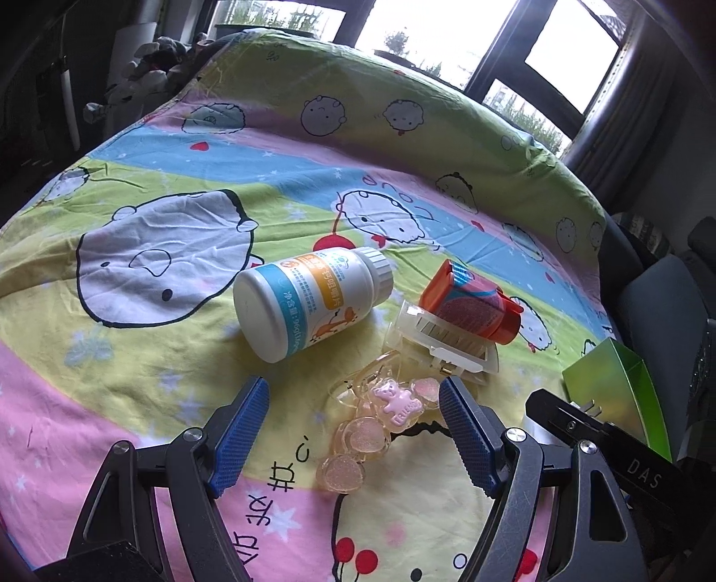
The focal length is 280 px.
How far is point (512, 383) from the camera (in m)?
0.209
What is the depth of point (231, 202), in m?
0.220
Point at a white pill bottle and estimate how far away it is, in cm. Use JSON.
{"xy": [296, 301], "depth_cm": 12.9}
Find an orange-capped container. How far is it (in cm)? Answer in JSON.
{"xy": [458, 296], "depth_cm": 18.6}
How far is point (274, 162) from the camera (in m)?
0.303
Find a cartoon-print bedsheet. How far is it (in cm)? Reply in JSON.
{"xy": [294, 146], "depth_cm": 35.7}
